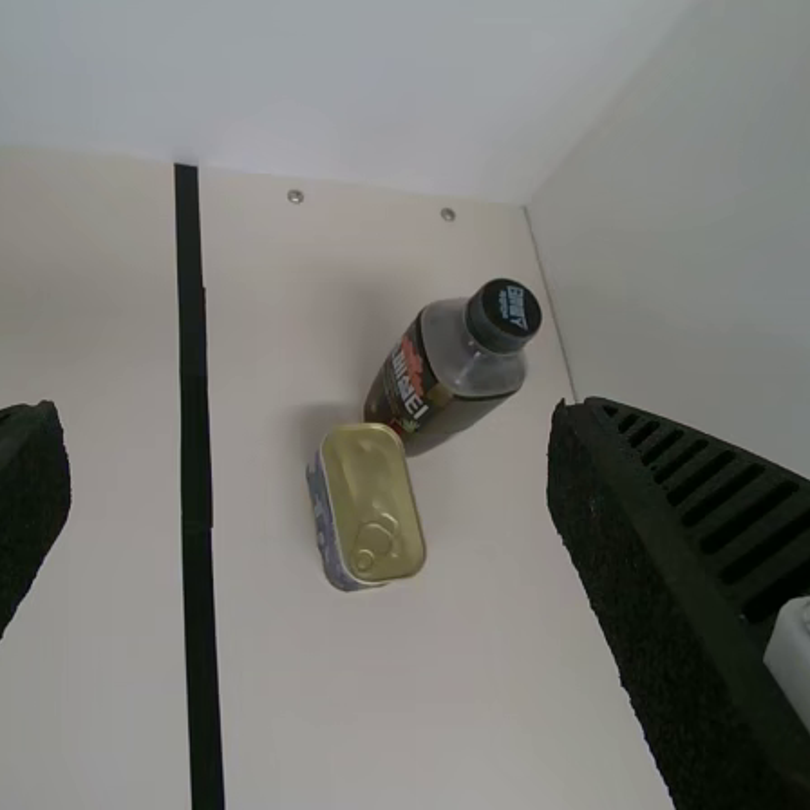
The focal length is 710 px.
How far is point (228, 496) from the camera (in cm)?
46.1
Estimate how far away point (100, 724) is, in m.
0.38
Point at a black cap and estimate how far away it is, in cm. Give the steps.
Pixel: (505, 317)
Endpoints: (479, 291), (527, 340)
Span in pixels = sqrt((527 - 479)^2 + (340 - 291)^2) = 69 px
Physical span ≈ 3.7 cm
Distance from the camera = focal length * physical span / span in pixels = 710 * 3.7 / 69 = 38.1 cm
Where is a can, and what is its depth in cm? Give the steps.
Pixel: (371, 543)
Endpoints: (345, 426), (380, 585)
Span in pixels = sqrt((380 - 345)^2 + (585 - 426)^2) = 163 px
Physical span ≈ 10.0 cm
Distance from the camera = focal length * physical span / span in pixels = 710 * 10.0 / 163 = 43.6 cm
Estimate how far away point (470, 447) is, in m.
0.54
